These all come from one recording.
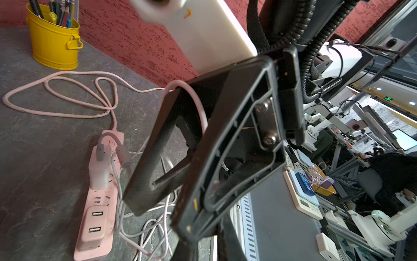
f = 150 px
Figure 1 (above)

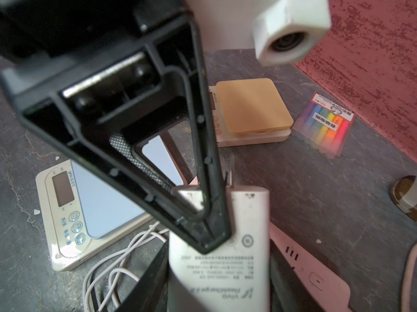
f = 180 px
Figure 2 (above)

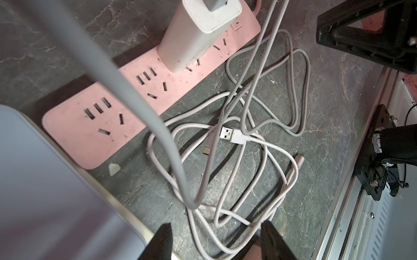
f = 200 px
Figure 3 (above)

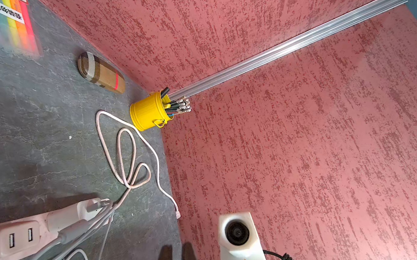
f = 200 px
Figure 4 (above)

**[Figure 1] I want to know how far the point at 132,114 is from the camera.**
It's about 0.455 metres away.

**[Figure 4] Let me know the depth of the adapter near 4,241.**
Roughly 0.162 metres from the viewpoint.

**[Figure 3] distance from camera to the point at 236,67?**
Close to 0.240 metres.

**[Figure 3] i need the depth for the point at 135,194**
I'd say 0.166 metres.

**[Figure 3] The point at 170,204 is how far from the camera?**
Roughly 0.178 metres.

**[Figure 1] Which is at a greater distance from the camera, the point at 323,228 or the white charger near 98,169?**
The point at 323,228, I'd say.

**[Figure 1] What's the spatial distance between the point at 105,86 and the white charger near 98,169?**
0.343 metres or so.

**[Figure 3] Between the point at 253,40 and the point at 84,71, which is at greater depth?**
It would be the point at 253,40.

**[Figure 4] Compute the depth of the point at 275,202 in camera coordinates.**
It's 0.743 metres away.

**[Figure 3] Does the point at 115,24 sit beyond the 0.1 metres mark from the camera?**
yes

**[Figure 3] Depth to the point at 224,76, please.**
It's 0.230 metres away.

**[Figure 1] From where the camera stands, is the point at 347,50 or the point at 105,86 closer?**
The point at 347,50.

